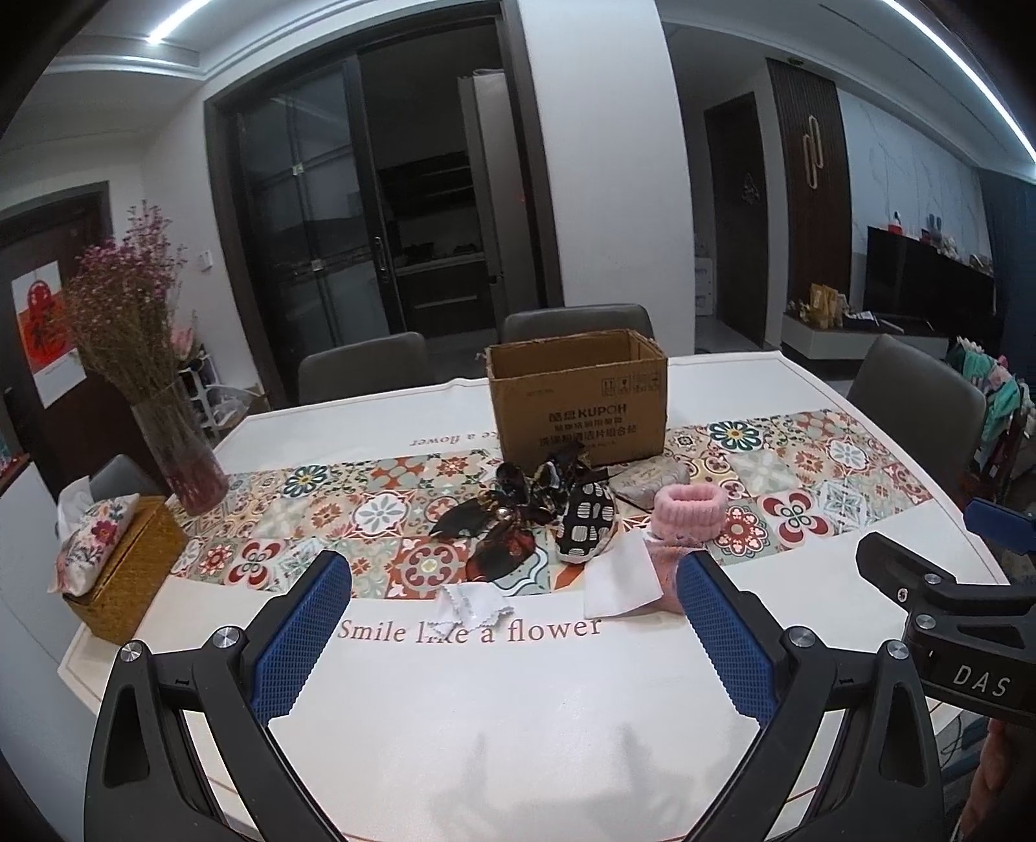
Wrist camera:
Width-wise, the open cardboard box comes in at 22.9 cm.
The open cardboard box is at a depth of 49.1 cm.
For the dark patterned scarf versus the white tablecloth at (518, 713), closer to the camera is the white tablecloth.
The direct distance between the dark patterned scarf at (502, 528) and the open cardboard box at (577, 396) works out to 18.6 cm.
